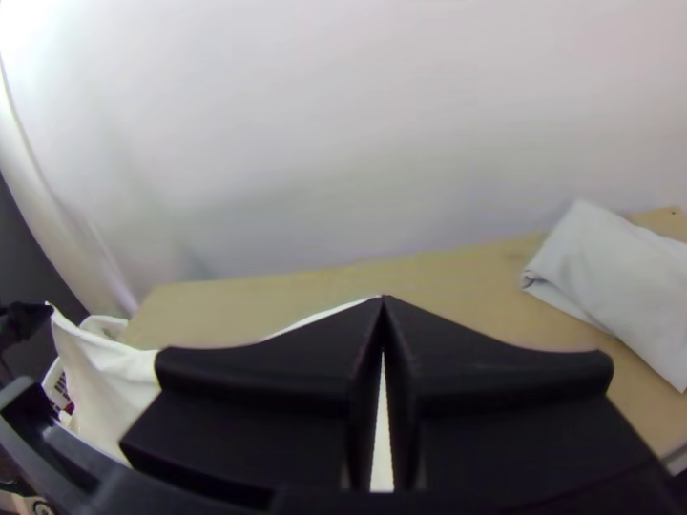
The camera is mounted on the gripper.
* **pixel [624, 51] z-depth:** 27cm
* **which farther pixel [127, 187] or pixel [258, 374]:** pixel [127, 187]
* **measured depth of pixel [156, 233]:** 79cm
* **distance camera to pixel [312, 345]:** 6cm
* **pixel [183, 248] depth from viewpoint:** 80cm
